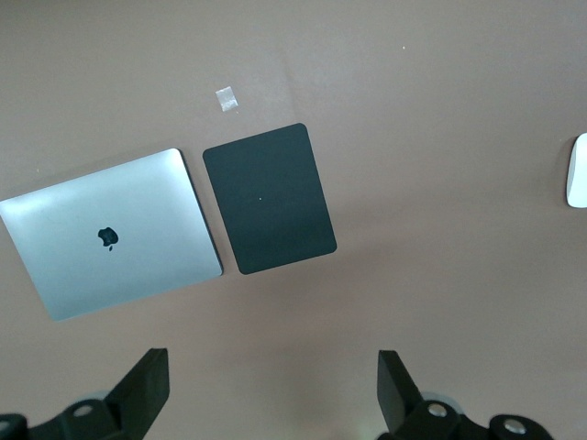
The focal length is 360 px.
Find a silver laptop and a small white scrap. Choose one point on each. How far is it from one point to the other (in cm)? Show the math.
Silver laptop: at (108, 237), depth: about 55.6 cm
Small white scrap: at (225, 95), depth: about 51.7 cm
Offset across the image: about 28.3 cm
Depth offset = 55.6 - 51.7 = 3.9 cm
Total distance = sqrt(offset across the image^2 + depth offset^2) = sqrt(28.3^2 + 3.9^2) = 28.6 cm
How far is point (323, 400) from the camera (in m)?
0.630
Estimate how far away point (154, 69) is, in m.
0.509
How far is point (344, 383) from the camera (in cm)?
62.2
